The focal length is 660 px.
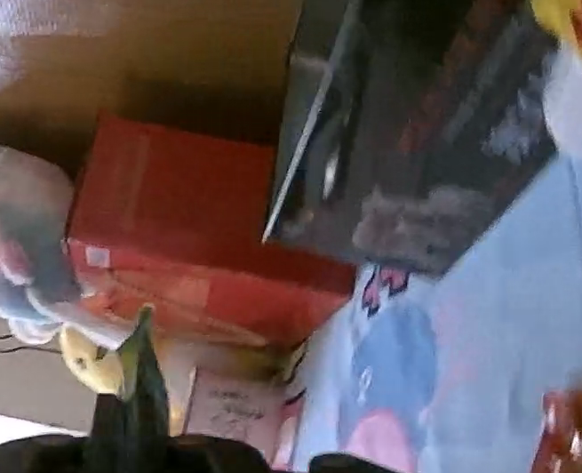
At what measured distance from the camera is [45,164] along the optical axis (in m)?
0.514

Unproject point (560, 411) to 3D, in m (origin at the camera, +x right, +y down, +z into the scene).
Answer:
(0.086, 0.051, 0.188)

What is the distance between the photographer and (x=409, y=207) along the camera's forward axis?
10.65 inches

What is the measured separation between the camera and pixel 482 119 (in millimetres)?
221

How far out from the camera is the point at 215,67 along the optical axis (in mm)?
460

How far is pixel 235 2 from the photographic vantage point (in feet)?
1.345

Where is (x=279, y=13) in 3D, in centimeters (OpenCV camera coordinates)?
(-0.3, -14.5, 41.9)

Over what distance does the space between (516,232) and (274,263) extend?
0.236m

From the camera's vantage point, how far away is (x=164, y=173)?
1.496ft

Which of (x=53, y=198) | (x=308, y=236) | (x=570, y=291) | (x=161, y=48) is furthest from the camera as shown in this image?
(x=53, y=198)

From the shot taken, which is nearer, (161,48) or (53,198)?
(161,48)

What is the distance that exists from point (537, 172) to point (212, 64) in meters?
0.282

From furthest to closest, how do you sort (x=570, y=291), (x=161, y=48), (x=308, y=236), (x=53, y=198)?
(x=53, y=198) > (x=161, y=48) > (x=308, y=236) > (x=570, y=291)

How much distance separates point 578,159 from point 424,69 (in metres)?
0.059

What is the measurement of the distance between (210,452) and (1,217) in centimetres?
43.9

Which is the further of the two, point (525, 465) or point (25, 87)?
point (25, 87)

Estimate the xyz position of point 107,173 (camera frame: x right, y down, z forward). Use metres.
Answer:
(-0.127, -0.044, 0.445)

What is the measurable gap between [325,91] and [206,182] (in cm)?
25.2

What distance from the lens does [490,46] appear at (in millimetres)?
192

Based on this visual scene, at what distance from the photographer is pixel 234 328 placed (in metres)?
0.560

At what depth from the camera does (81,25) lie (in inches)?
16.65

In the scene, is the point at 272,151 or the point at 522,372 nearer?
the point at 522,372

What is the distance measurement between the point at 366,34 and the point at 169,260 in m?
0.281
